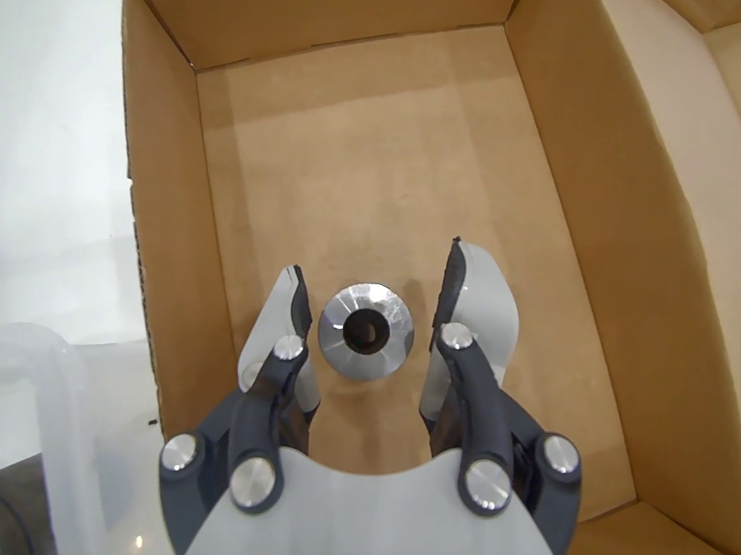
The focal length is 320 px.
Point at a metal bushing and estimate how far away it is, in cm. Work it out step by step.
Location: (364, 331)
Endpoints: (365, 283), (365, 380)
Span in the image = 380 − 283 = 97 px
Physical span ≈ 3.7 cm
Depth = focal length × physical span ÷ span in the image = 320 × 3.7 ÷ 97 = 12.2 cm
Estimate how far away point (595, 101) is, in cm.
14.7
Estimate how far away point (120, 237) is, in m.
0.17
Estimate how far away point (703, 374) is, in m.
0.12
